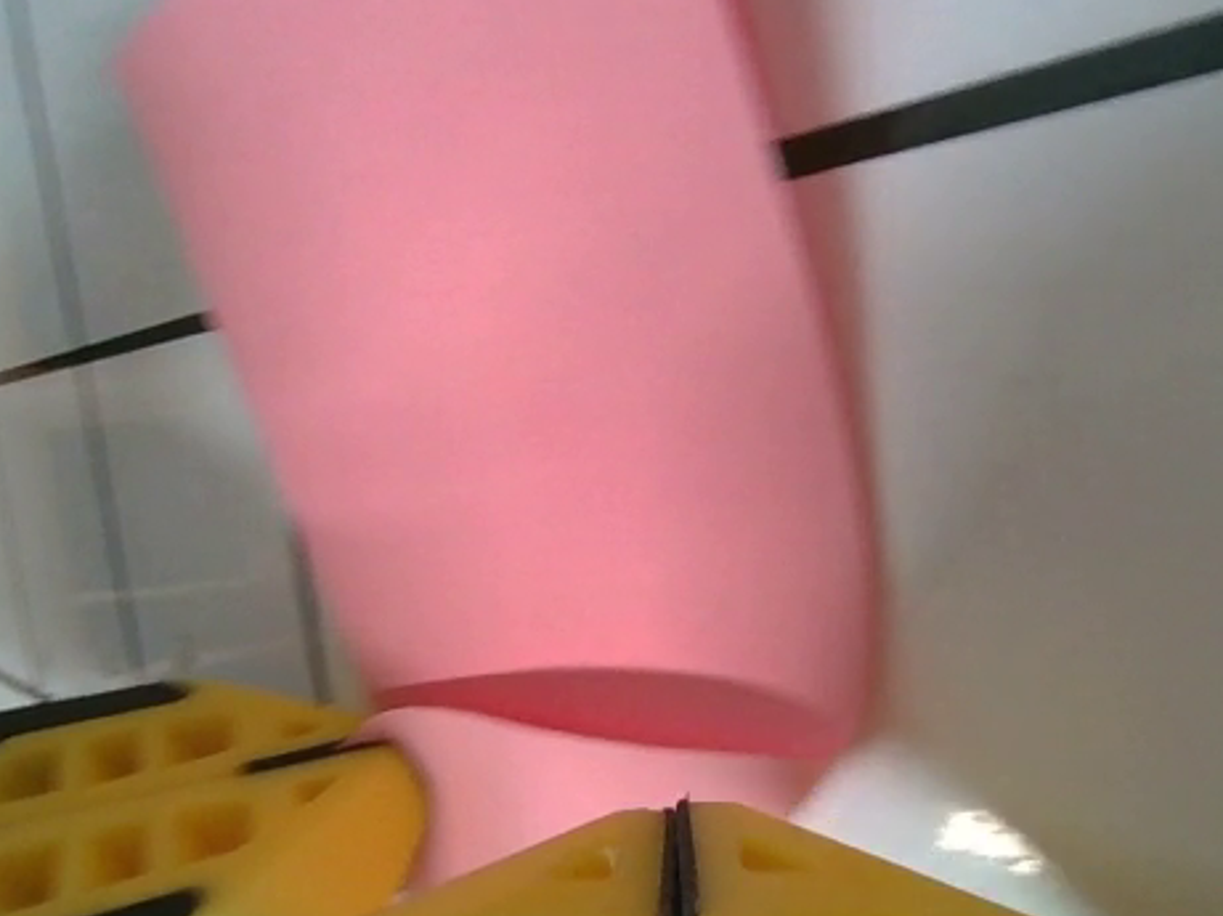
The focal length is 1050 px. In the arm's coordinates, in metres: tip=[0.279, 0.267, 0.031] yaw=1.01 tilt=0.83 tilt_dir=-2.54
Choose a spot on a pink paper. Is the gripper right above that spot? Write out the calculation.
Pink paper: pixel (454, 131)
Where the gripper would land: (818, 784)
Gap right in the picture ≈ -0.051 m
Gap up in the picture ≈ 0.070 m
Picture right, in the arm's axes = (cos(yaw), sin(yaw)) = (cos(1.01), sin(1.01)) = (0.532, 0.847)
Picture up, in the arm's axes = (-sin(yaw), cos(yaw)) = (-0.847, 0.532)
Move = gap right × picture right + gap up × picture up = -0.051 × (0.532, 0.847) + 0.070 × (-0.847, 0.532) = (-0.086, -0.006) m
Goal = tip + move = (0.279, 0.267) + (-0.086, -0.006) = (0.193, 0.261) m
Length of the move = √((-0.086)² + (-0.006)²) = 0.086 m
Lined up (within 0.02 m)? 0.086 ≥ 0.02, so no
